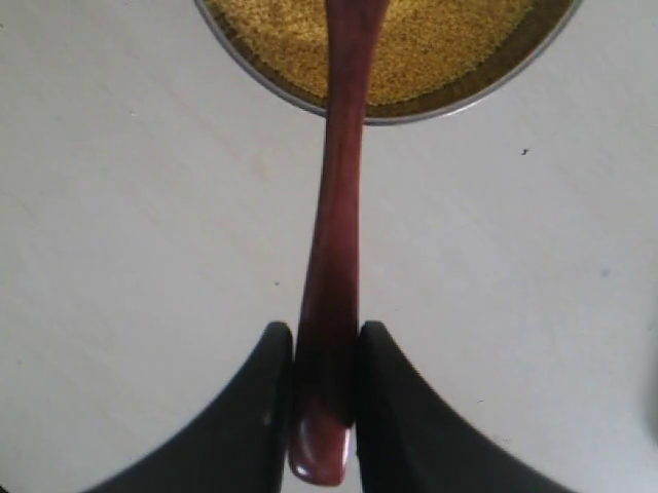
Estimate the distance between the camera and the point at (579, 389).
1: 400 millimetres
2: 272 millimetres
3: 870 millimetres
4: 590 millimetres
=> 2: 272 millimetres
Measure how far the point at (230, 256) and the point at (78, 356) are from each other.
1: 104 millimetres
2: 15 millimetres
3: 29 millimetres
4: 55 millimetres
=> 1: 104 millimetres
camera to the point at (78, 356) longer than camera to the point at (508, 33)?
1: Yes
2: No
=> 1: Yes
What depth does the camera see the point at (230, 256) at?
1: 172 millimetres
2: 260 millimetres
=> 2: 260 millimetres
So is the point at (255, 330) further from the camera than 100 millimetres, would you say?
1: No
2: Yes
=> 2: Yes
